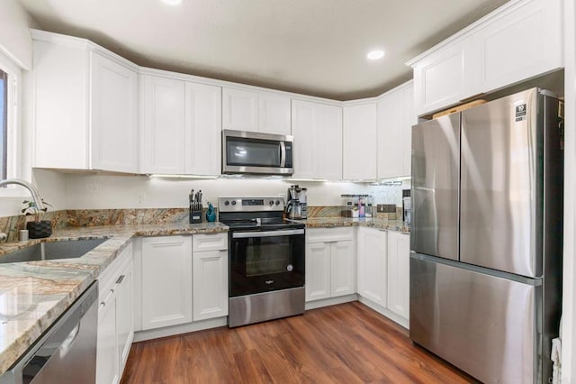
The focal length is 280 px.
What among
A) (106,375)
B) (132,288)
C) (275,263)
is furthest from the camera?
(275,263)

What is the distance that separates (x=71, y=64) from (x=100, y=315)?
1.90m

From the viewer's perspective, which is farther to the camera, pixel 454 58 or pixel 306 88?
pixel 306 88

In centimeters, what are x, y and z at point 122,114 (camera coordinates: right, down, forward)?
(-144, -67, 246)

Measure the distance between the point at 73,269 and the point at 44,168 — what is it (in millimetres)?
1459

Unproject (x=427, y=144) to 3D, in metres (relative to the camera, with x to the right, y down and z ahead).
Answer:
(1.08, -0.37, 2.19)

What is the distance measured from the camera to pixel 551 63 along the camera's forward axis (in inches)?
60.9

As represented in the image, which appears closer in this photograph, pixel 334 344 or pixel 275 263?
pixel 334 344

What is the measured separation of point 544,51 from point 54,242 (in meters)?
3.24

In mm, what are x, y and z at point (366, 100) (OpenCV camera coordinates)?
(939, -1089, 3361)

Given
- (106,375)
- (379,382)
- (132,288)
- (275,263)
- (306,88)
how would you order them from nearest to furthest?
(106,375) → (379,382) → (132,288) → (275,263) → (306,88)

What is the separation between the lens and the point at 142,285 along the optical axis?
7.75 ft

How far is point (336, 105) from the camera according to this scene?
11.4 ft

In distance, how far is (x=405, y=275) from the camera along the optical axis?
2549mm

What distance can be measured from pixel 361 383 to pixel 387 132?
2376 mm

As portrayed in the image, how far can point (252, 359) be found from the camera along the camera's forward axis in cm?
215

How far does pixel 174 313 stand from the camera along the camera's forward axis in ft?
8.10

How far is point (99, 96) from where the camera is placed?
224 centimetres

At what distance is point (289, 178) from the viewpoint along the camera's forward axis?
10.8 ft

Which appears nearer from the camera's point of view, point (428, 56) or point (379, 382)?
point (379, 382)

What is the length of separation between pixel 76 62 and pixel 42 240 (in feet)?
4.37

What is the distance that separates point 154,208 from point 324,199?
204cm

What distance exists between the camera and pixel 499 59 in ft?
5.90
